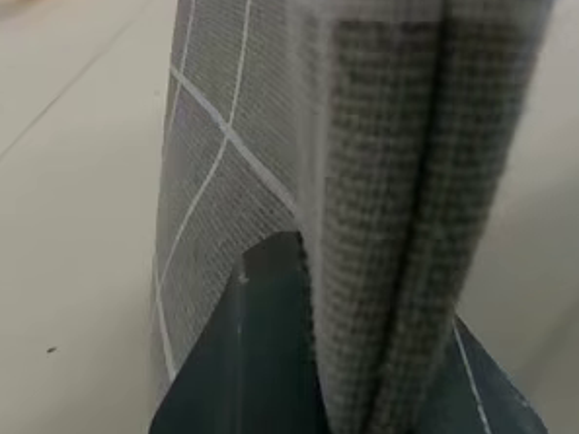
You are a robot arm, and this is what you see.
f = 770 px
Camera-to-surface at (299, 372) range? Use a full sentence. From the lens, the surface at (299, 372) is about 6.3 centimetres away.
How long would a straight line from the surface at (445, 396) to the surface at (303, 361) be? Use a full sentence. Measured point to point, the surface at (445, 396) and the surface at (303, 361) are 1.2 centimetres apart.
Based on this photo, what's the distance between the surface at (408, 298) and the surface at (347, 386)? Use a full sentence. The actual distance between the surface at (408, 298) and the surface at (347, 386) is close to 0.9 centimetres.
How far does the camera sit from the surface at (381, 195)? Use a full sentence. The distance from the camera to the surface at (381, 195) is 5.8 centimetres.
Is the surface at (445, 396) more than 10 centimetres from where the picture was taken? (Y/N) N
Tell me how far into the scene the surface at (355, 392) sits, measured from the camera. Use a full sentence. The surface at (355, 392) sits 6.1 centimetres from the camera.
